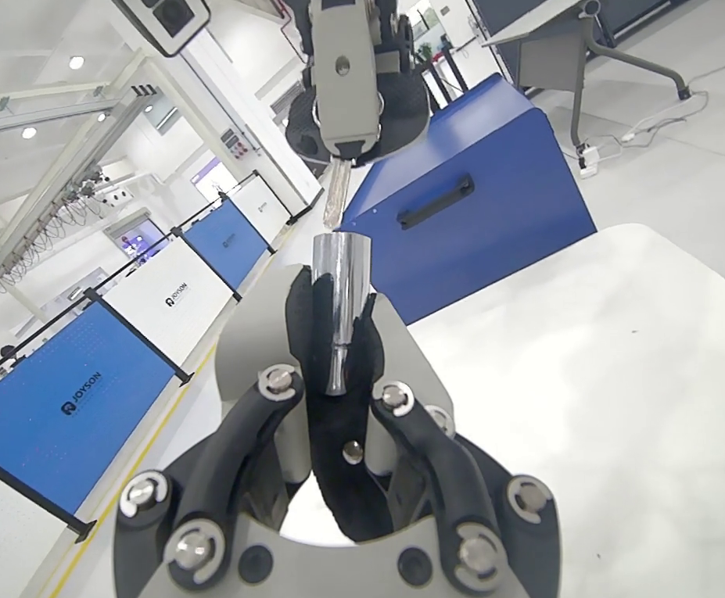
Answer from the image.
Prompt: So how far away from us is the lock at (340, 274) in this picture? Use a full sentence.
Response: In camera coordinates, the lock at (340, 274) has a depth of 0.122m.

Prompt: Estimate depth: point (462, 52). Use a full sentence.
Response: Seen from the camera, point (462, 52) lies at a depth of 4.921m.

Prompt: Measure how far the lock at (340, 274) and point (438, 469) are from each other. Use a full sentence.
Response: The lock at (340, 274) and point (438, 469) sit about 0.067m from each other.

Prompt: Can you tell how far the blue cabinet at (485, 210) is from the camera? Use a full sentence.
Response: The camera's distance to the blue cabinet at (485, 210) comes out to 0.655m.

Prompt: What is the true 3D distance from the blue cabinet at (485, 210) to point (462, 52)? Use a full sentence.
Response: From the blue cabinet at (485, 210) to point (462, 52) it is 5.378m.

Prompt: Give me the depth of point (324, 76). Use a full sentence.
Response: The photo places point (324, 76) at a depth of 0.134m.

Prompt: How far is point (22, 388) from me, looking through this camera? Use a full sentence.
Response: The z-distance from the camera to point (22, 388) is 2.627m.

